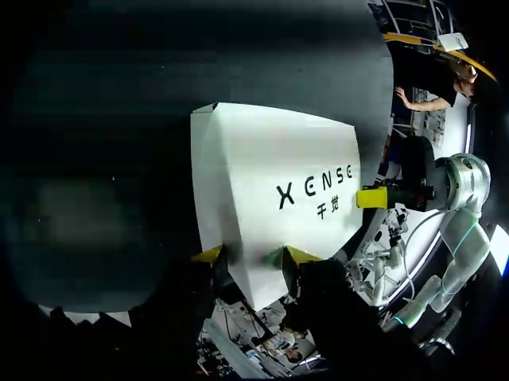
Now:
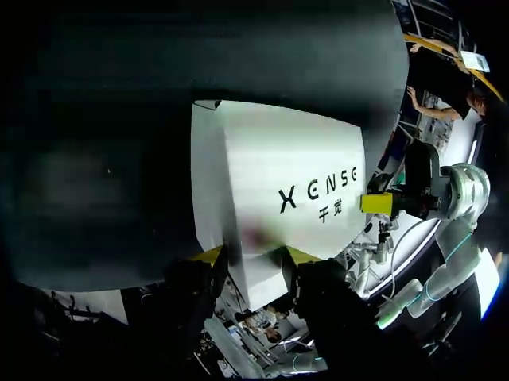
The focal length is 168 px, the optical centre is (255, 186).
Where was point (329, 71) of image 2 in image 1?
[315, 78]
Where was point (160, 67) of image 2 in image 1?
[159, 83]
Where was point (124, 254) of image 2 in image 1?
[129, 273]
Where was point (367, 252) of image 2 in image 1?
[380, 259]
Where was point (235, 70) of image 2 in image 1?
[228, 83]
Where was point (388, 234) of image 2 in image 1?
[399, 237]
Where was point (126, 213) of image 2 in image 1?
[130, 229]
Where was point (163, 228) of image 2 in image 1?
[169, 245]
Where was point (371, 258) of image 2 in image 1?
[385, 264]
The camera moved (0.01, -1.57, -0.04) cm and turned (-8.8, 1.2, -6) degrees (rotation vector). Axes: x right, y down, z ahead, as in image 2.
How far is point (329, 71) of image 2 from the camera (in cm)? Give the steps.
Match in image 1: (315, 78)
Lens distortion: too large to triangulate
Estimated depth ≈ 14.8 cm
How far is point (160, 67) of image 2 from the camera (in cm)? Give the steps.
Match in image 1: (159, 83)
Lens distortion: too large to triangulate
Estimated depth ≈ 7.3 cm
